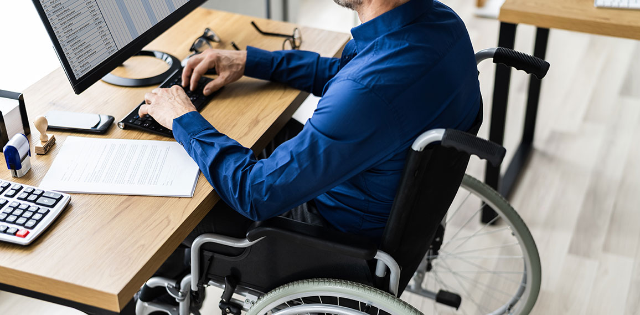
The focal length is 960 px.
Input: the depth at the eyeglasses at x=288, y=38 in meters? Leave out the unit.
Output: 2.33
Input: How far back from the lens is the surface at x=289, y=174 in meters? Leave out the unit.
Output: 1.72
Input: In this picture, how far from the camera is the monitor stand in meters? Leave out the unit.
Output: 2.13
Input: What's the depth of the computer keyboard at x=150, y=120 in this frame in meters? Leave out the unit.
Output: 1.98
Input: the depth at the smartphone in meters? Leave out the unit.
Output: 1.97
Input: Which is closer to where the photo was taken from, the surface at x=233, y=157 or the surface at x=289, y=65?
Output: surface at x=233, y=157
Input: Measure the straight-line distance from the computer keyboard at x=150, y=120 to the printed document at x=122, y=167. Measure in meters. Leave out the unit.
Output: 0.16
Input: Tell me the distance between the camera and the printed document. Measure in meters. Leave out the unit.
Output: 1.85
